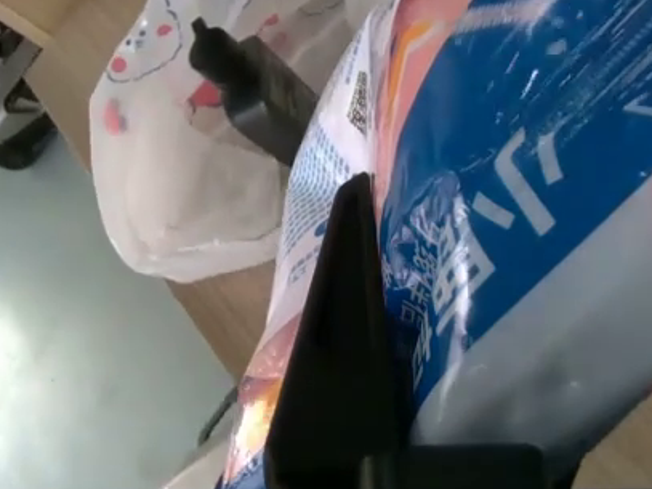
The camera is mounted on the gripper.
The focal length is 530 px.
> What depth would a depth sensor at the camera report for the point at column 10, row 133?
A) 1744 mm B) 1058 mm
A
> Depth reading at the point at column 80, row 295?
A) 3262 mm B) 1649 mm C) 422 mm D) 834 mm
B
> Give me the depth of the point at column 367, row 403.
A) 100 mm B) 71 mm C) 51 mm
B
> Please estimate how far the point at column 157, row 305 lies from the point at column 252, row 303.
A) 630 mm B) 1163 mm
B
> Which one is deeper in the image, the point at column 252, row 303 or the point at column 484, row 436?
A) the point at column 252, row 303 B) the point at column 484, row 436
A
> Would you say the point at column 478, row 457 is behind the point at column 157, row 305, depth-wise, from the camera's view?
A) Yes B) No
B
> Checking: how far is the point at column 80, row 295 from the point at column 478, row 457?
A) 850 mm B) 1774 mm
B
